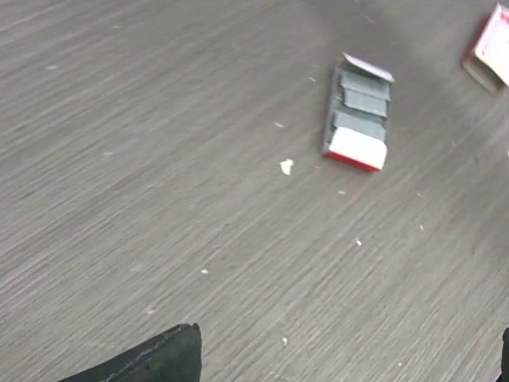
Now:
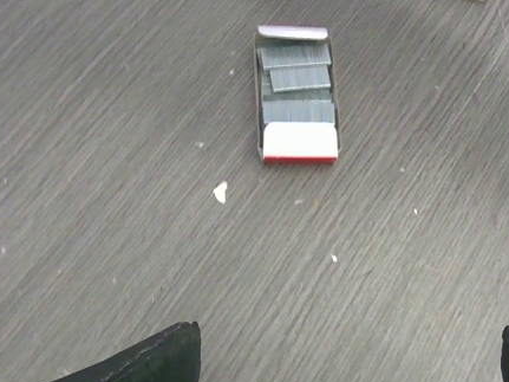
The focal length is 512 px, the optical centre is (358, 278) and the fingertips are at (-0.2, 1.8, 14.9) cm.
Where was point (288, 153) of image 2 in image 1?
[347, 153]
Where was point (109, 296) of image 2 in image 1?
[185, 217]
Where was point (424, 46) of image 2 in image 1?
[450, 111]
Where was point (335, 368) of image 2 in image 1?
[343, 324]
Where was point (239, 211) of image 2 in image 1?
[297, 184]
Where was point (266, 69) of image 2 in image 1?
[343, 86]
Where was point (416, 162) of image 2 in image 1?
[428, 192]
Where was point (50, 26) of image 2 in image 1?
out of view
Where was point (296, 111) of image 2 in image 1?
[358, 124]
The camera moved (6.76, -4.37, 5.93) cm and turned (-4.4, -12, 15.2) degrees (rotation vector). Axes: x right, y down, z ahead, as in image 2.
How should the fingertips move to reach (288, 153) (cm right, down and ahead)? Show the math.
In image 1: (347, 153)
Lens distortion: small
Without the rotation = (347, 153) rotated by (4.4, 12, -15.2) degrees = (416, 102)
Shift in x = 416 - 288 = 128 px
Pixels from centre = 416 - 358 = 58 px
Depth = (focal length × move right - pixels from centre × move ahead) / shift = (512 × 6.76 - 58 × 5.93) / 128 = (3461.12 - 343.94) / 128 = 3117.18 / 128 = 24.4 cm
Right of the camera = (x - centre x) × depth / focal length = (288 - 358) × 24.4 / 512 = -3.3 cm
Down from the camera = (y - centre y) × depth / focal length = (153 - 278) × 24.4 / 512 = -6.0 cm
From the fingertips = (right, down, depth) - fingertips = (-3.3, -6.0, 24.4) - (-0.2, 1.8, 14.9) = (-3.1, -7.8, 9.5) cm
Between the fingers? no
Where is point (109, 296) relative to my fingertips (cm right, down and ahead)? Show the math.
In image 1: (185, 217)
Lens distortion: small
Without the rotation = (185, 217) rotated by (4.4, 12, -15.2) degrees = (282, 213)
Shift in x = 282 - 109 = 173 px
Pixels from centre = 282 - 358 = -76 px
Depth = (focal length × move right - pixels from centre × move ahead) / shift = (512 × 6.76 - (-76) × 5.93) / 173 = (3461.12 - (-450.68)) / 173 = 3911.8 / 173 = 22.6 cm
Right of the camera = (x - centre x) × depth / focal length = (109 - 358) × 22.6 / 512 = -11.0 cm
Down from the camera = (y - centre y) × depth / focal length = (296 - 278) × 22.6 / 512 = 0.8 cm
From the fingertips = (right, down, depth) - fingertips = (-11.0, 0.8, 22.6) - (-0.2, 1.8, 14.9) = (-10.8, -1.0, 7.7) cm
Between the fingers? no
